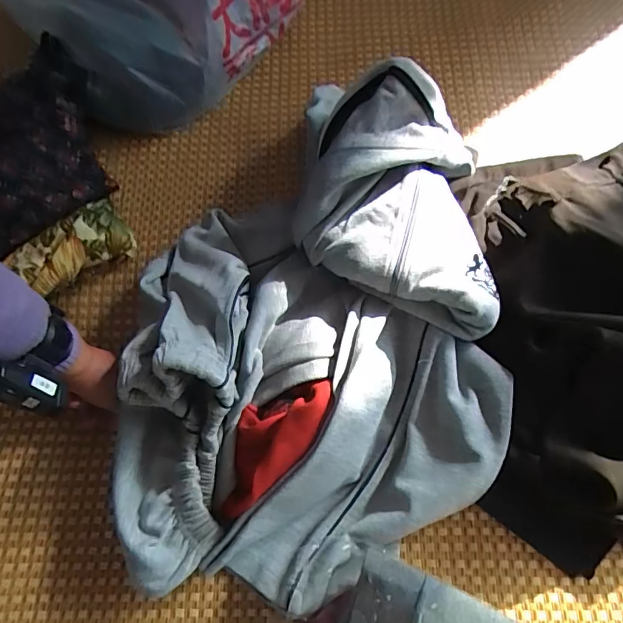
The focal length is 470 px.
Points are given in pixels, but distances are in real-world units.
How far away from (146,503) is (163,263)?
265mm

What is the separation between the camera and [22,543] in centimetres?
46.8

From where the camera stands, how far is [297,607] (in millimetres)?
403

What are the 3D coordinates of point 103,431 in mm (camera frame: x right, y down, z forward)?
(-233, 136, 519)

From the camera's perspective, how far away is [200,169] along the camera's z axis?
0.635 metres

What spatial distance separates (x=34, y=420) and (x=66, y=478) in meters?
0.079

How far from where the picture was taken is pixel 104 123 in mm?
625

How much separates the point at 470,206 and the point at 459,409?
0.244 m

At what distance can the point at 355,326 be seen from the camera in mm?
474

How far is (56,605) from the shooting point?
1.465ft

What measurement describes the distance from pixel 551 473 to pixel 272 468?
253 mm

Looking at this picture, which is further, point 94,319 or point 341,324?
point 94,319

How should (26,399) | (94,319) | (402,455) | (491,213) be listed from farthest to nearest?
1. (94,319)
2. (491,213)
3. (402,455)
4. (26,399)

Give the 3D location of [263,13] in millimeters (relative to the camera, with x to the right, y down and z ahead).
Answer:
(-61, -385, 635)

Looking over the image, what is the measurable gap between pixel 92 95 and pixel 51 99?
0.069 m

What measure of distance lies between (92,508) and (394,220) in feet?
1.426

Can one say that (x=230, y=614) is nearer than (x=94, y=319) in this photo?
Yes

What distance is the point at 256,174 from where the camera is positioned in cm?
62.8

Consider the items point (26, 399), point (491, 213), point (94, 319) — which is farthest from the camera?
point (94, 319)

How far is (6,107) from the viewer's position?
593 mm

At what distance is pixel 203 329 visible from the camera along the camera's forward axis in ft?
1.510

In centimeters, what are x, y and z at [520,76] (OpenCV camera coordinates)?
(30.1, -33.5, 68.7)

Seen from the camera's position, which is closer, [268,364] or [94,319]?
[268,364]
